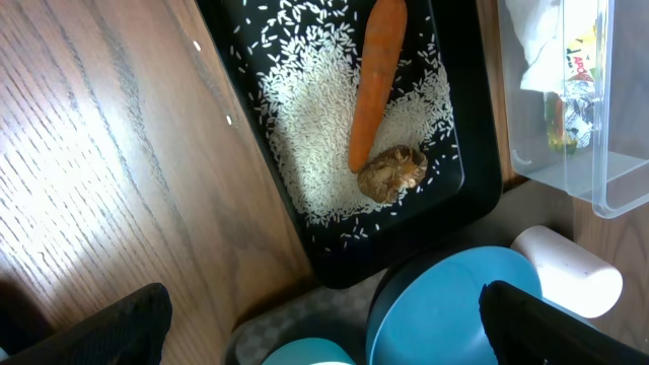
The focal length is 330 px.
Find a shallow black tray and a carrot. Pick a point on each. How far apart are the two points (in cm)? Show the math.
Shallow black tray: at (449, 206), depth ≈ 32.7 cm
Carrot: at (388, 16), depth ≈ 23.4 cm
Offset across the image ≈ 16.2 cm
Depth offset = 32.7 − 23.4 = 9.3 cm
Straight-line distance = √(offset across the image² + depth offset²) = √(16.2² + 9.3²) = 18.7 cm
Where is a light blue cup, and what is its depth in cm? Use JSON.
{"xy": [296, 350], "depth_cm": 30.1}
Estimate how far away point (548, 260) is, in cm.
34.6
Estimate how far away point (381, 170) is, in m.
0.27
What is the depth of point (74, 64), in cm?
20.9
